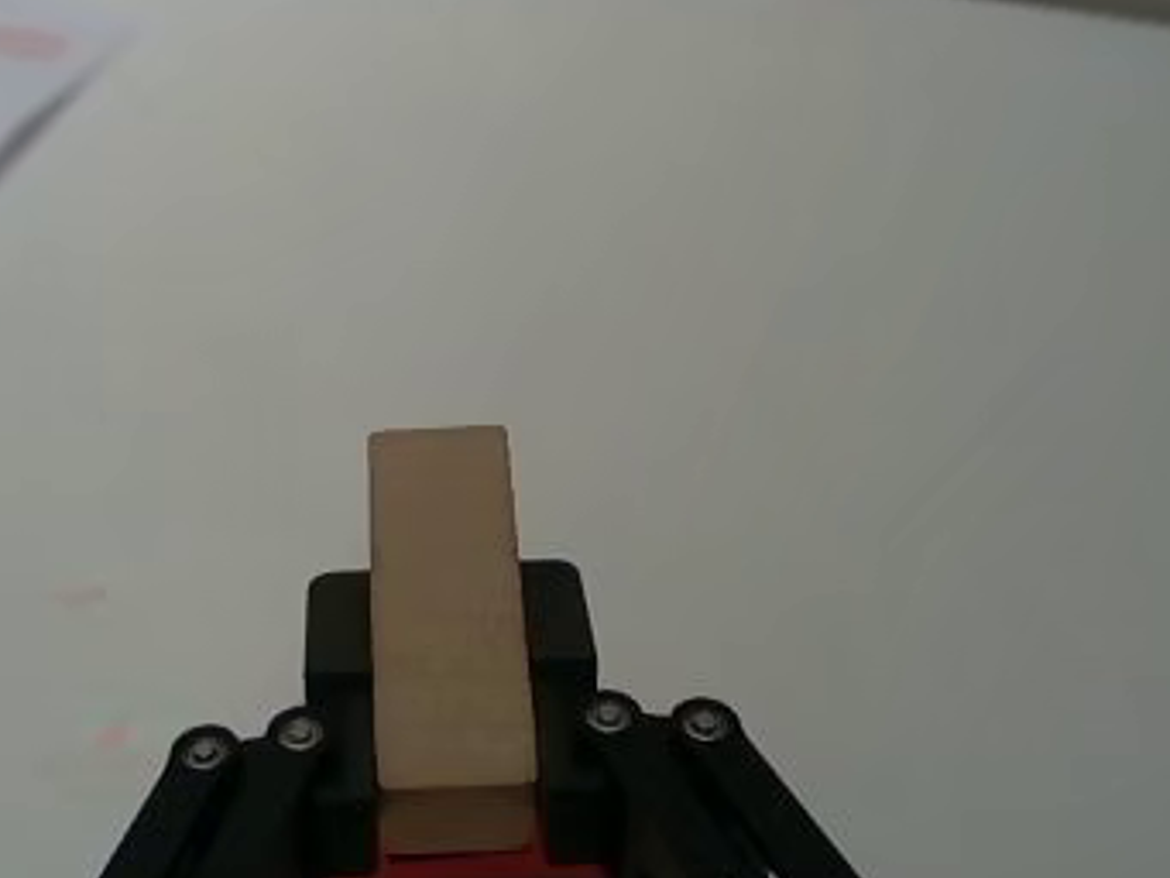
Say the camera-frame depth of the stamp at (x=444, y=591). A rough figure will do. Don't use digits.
six inches

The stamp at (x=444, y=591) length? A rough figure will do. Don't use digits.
two inches

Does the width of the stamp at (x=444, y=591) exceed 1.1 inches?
no

